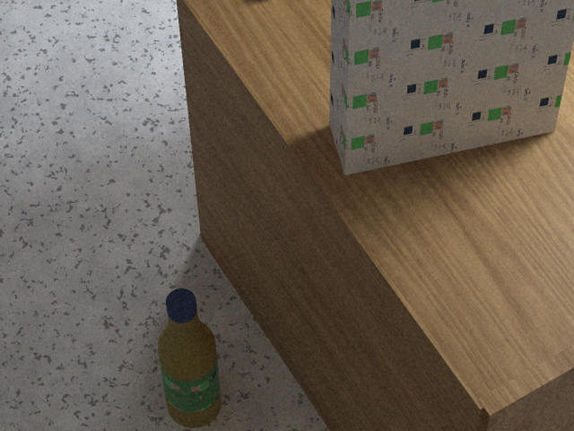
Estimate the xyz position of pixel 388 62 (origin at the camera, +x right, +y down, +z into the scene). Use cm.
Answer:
(8.2, -12.2, 140.2)

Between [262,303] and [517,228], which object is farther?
[262,303]

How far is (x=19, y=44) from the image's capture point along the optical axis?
2180 millimetres

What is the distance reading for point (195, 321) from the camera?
174.4 centimetres

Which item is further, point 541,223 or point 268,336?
point 268,336

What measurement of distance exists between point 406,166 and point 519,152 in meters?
0.101

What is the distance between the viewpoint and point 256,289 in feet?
6.235

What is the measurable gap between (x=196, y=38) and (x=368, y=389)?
373mm

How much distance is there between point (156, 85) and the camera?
214.4cm

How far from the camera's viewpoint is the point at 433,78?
143.6 cm

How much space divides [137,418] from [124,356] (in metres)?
0.079

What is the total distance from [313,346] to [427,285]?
0.344 metres

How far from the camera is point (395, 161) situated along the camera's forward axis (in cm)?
153.0

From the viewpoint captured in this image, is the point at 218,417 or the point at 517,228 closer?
the point at 517,228

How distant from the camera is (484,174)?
5.016ft

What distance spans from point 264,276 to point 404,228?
1.210 ft

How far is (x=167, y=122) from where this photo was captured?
2.116 metres

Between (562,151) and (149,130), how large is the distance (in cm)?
70.2

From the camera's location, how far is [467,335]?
1447 mm

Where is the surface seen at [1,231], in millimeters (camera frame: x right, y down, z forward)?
(-333, 18, 2038)

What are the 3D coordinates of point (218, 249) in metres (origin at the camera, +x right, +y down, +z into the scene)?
(-0.077, 0.038, 1.975)
